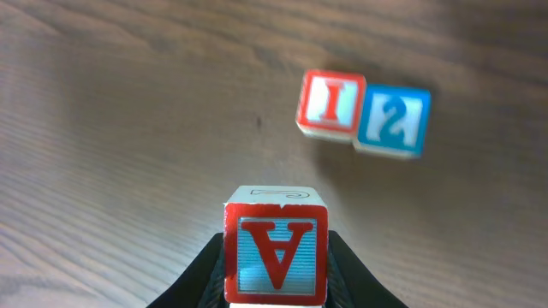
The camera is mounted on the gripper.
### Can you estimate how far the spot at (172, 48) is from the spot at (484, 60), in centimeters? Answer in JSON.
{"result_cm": 19.4}

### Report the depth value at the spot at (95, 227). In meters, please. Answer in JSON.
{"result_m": 0.200}

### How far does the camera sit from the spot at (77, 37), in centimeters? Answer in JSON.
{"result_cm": 21.6}

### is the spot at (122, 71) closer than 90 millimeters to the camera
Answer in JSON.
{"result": false}

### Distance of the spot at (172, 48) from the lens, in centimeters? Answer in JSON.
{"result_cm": 19.6}

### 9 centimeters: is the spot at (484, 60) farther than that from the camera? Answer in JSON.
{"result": true}

